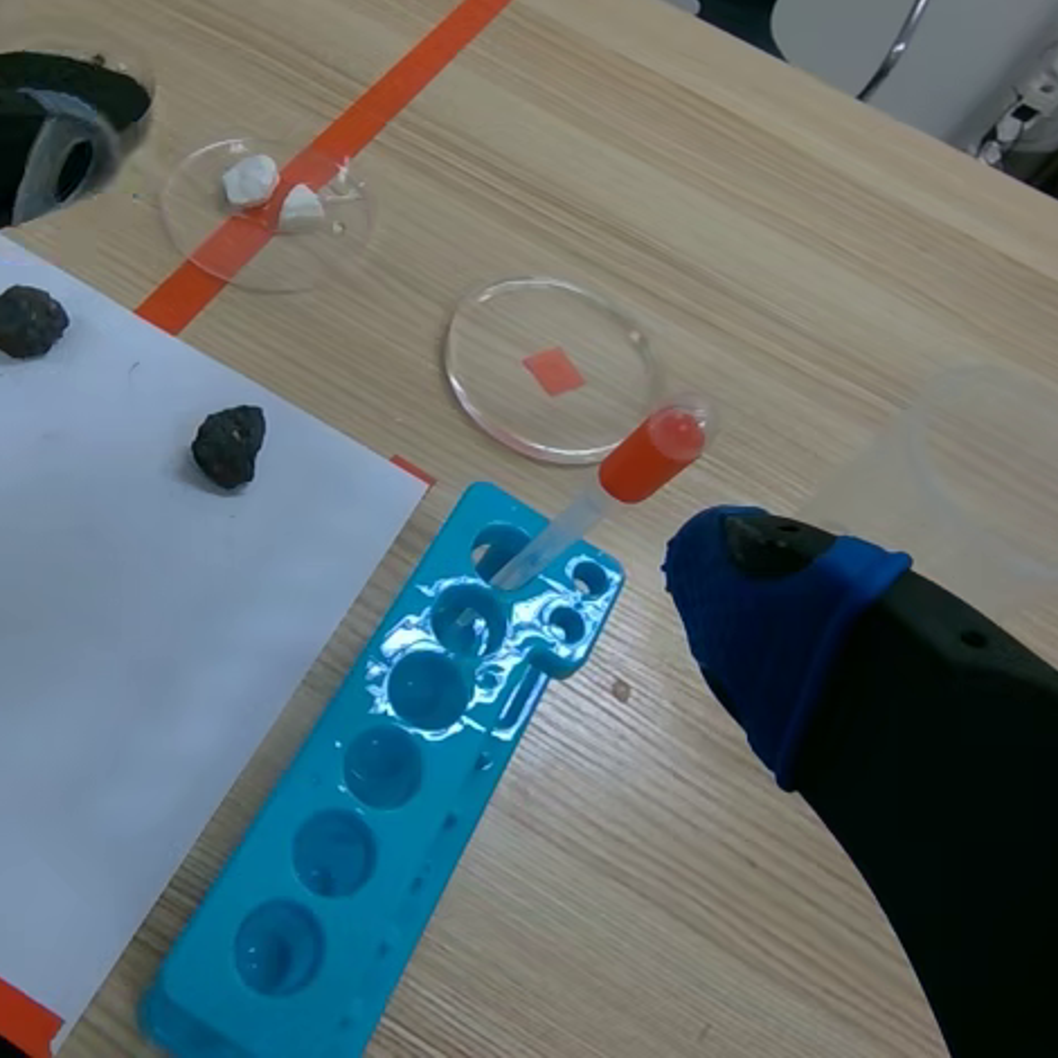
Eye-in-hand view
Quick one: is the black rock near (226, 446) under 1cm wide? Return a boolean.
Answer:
false
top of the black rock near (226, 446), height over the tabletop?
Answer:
1.9cm
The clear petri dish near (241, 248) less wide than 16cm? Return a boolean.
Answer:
true
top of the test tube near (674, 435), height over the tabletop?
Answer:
16.0cm
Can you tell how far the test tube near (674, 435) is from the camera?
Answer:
15.9cm
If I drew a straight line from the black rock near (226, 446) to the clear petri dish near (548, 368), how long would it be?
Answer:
14.4cm
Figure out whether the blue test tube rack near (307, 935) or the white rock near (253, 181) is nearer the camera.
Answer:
the blue test tube rack
